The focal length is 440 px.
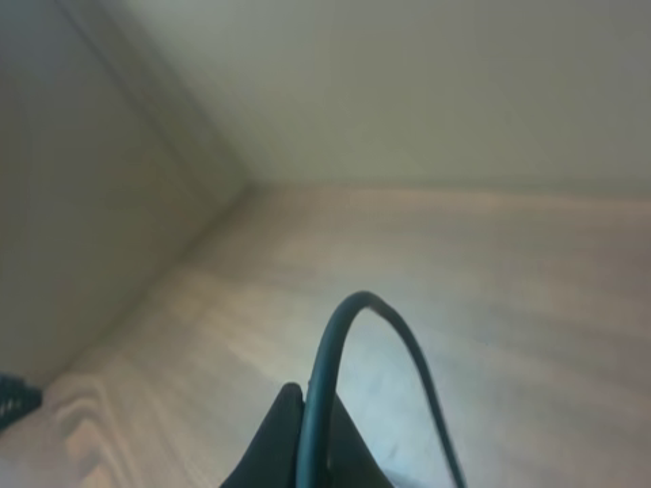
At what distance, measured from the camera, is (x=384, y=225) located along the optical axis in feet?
2.281

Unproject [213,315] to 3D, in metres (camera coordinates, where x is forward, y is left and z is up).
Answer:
(0.751, 0.193, -0.122)

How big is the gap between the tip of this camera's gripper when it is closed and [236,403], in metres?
0.520

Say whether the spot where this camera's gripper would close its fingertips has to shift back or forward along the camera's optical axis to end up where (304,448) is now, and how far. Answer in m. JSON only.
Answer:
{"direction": "back", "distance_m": 0.026}

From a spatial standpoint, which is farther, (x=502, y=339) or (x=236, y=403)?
(x=236, y=403)

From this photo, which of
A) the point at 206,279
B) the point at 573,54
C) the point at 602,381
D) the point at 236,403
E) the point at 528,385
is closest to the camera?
the point at 602,381

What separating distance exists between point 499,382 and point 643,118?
11.98 inches

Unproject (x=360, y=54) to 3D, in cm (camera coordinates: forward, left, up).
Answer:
(61.1, -4.8, 26.3)

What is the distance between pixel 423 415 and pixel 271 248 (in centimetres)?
45.5

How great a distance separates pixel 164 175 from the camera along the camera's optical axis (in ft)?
3.184

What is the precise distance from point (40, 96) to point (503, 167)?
2.712 ft

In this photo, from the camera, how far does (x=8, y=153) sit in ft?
2.569

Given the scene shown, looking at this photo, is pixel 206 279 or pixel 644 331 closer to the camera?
pixel 644 331

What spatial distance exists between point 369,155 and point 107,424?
0.610 meters

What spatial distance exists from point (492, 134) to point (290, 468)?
1.920ft

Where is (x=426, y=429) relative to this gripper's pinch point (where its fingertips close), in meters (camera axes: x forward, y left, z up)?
(0.331, -0.100, -0.144)

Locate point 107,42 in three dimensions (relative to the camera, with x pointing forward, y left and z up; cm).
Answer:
(87.2, 44.3, 41.0)

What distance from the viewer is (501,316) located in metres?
0.476

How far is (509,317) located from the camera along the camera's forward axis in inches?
18.52

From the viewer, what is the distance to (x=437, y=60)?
546 mm

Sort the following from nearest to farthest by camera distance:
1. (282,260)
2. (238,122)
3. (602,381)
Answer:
1. (602,381)
2. (282,260)
3. (238,122)

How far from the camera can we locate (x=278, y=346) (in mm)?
614

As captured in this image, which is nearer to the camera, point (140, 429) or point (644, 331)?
point (644, 331)

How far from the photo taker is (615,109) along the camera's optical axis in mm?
463

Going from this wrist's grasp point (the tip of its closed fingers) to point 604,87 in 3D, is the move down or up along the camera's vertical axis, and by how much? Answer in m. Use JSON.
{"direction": "up", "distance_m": 0.194}

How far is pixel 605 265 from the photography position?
45.8cm

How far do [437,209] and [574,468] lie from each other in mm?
388
